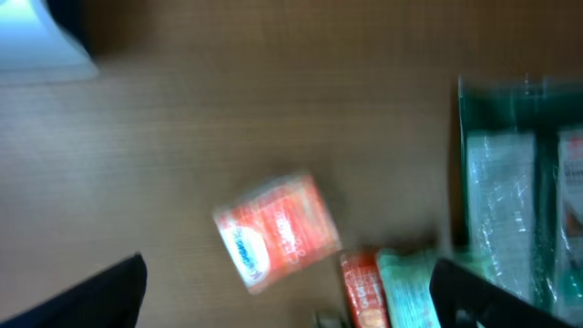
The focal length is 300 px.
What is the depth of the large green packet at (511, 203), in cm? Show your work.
Real span ≈ 7.8 cm
Edges: (464, 203), (562, 203)
Span in pixels = 562 - 464 = 98 px
Distance from the camera = focal length · real span / span in pixels = 300 · 7.8 / 98 = 23.9 cm
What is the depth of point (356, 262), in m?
0.231
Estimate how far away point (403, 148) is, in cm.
23.1
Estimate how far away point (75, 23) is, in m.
0.186
